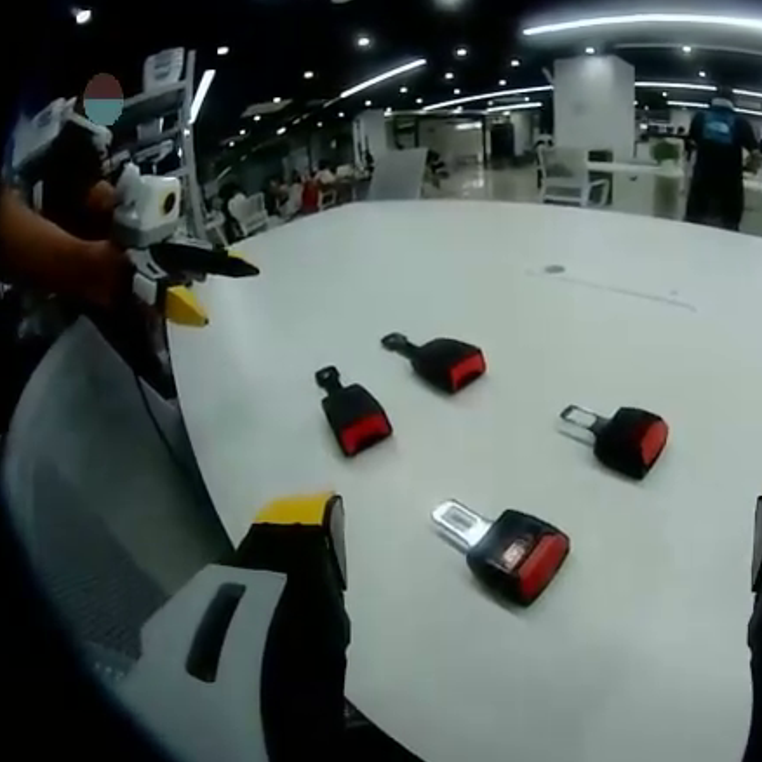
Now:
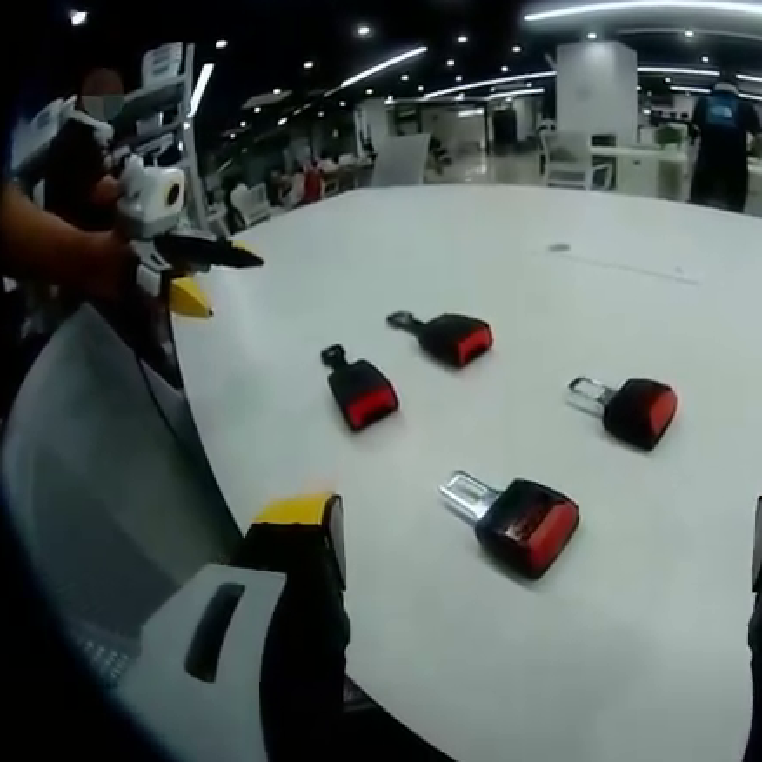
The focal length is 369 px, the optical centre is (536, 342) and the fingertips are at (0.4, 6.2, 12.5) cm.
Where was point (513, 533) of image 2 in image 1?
[504, 563]
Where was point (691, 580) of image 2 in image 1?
[680, 606]
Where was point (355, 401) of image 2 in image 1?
[349, 426]
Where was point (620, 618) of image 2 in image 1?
[609, 645]
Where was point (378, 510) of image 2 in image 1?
[372, 534]
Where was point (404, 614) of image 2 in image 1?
[398, 634]
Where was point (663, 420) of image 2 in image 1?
[654, 450]
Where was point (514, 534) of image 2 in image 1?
[504, 564]
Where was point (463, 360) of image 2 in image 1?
[456, 387]
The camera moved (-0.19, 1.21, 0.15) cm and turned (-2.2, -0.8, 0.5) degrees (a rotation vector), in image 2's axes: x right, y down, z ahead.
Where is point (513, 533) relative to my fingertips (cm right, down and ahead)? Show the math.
Match in image 1: (504, 563)
Lens distortion: too large to triangulate
Estimated depth ≈ 18.4 cm
Right of the camera ≈ -1.3 cm
Down from the camera ≈ 10.6 cm
From the fingertips = (right, down, depth) - fingertips = (-1.3, 10.6, 18.4) - (0.4, 6.2, 12.5) = (-1.7, 4.4, 5.9) cm
Between the fingers? no
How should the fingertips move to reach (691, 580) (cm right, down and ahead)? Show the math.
Match in image 1: (680, 606)
Lens distortion: too large to triangulate
Estimated depth ≈ 17.0 cm
Right of the camera ≈ 9.2 cm
Down from the camera ≈ 14.1 cm
From the fingertips = (right, down, depth) - fingertips = (9.2, 14.1, 17.0) - (0.4, 6.2, 12.5) = (8.8, 7.9, 4.5) cm
Between the fingers? no
